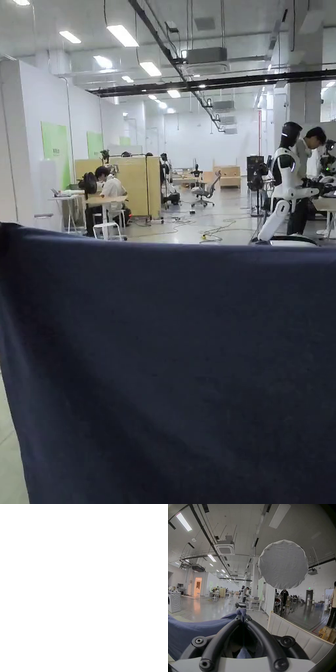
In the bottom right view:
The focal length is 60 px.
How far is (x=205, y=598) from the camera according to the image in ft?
17.893

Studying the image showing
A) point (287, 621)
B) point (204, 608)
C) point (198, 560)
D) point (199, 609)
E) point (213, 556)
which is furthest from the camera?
point (198, 560)

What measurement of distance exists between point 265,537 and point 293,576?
4.505 metres

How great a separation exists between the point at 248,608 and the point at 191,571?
7.560 m

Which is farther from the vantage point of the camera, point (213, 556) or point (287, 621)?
point (213, 556)

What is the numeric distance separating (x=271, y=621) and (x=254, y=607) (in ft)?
12.469

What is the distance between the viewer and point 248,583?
773.3 centimetres

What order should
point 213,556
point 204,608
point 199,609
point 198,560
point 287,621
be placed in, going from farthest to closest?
point 198,560 > point 213,556 > point 204,608 > point 199,609 > point 287,621

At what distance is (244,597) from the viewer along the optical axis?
4.151 metres

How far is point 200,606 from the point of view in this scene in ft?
9.560

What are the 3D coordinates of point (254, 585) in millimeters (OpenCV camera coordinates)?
(216, -266, 6039)

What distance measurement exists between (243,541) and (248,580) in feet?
14.266

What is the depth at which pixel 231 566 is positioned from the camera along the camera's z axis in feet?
25.832

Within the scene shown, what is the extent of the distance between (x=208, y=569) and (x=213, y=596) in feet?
11.953

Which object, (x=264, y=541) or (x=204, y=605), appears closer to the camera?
(x=204, y=605)

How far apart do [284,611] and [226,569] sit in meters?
6.959

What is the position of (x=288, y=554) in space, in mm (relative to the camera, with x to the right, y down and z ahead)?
(526, -467, 717)

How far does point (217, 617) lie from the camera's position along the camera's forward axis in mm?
2169

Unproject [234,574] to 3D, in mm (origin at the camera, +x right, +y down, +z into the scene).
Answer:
(-2192, -1720, 7670)

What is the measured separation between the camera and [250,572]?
7.593 metres

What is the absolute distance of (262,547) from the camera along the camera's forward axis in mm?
4878

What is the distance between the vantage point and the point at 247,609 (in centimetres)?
386.8
